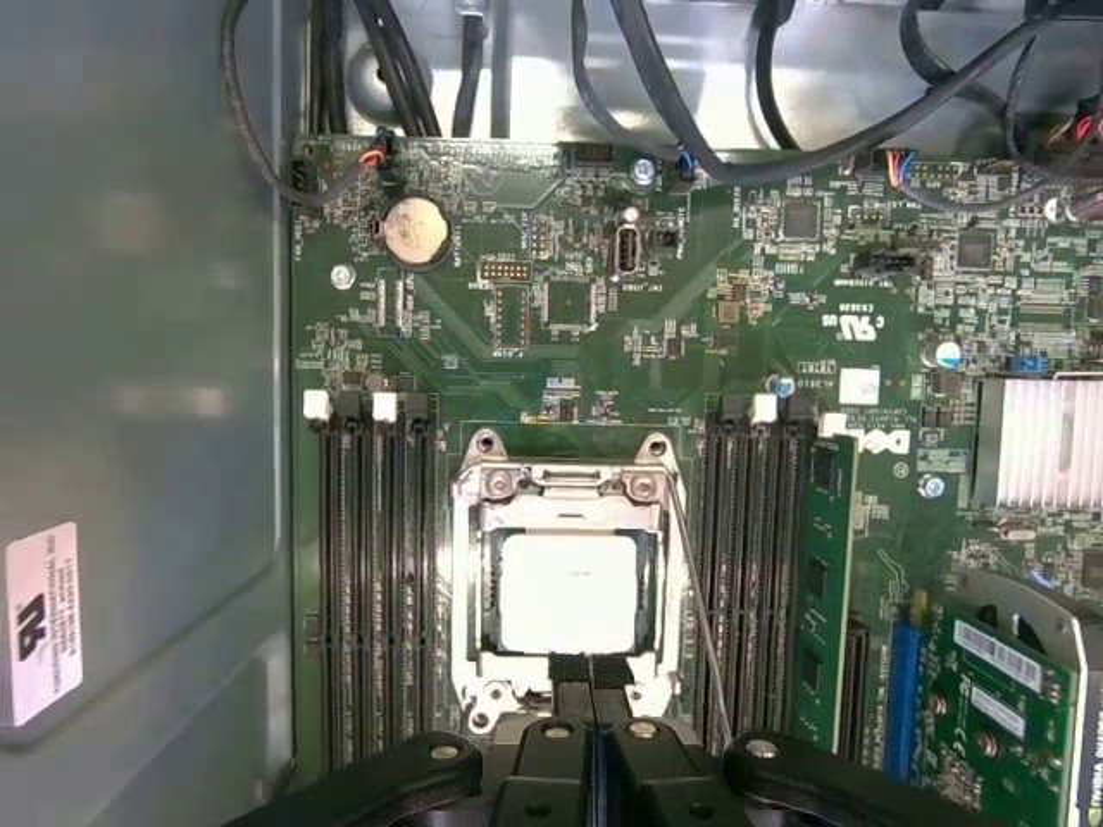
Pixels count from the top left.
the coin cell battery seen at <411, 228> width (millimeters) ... 20
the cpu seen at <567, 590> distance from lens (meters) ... 0.222
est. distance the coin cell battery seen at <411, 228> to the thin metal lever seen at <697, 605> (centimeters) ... 15.5
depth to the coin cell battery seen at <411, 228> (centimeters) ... 21.3
